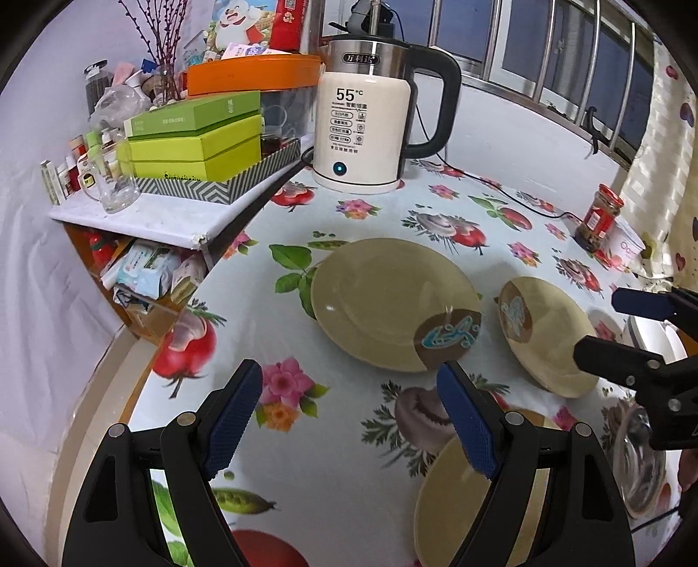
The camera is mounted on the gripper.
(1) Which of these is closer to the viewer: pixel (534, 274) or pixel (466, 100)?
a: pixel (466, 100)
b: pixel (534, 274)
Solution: b: pixel (534, 274)
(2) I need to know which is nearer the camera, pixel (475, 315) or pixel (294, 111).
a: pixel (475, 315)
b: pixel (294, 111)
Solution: a: pixel (475, 315)
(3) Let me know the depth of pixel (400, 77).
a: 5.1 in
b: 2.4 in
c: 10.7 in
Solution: c: 10.7 in
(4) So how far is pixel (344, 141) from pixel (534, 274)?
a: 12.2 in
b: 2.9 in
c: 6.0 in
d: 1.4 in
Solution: a: 12.2 in
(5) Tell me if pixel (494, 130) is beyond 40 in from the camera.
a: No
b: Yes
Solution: a: No
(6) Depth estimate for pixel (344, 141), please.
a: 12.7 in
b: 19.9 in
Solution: a: 12.7 in
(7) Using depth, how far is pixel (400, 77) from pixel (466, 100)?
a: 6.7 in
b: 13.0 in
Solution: b: 13.0 in
